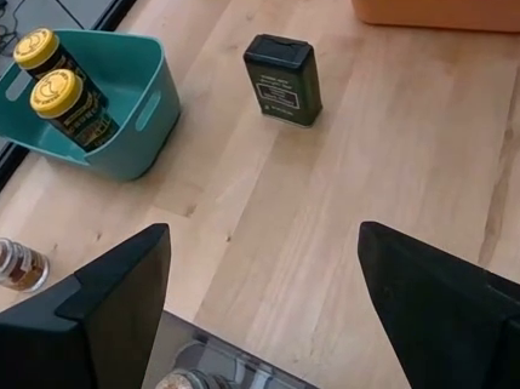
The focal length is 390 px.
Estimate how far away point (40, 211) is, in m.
0.438
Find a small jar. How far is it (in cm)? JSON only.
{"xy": [10, 265], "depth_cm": 35.7}
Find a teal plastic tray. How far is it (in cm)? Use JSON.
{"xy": [120, 59], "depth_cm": 44.9}
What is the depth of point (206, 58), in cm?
47.9
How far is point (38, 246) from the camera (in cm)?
41.5
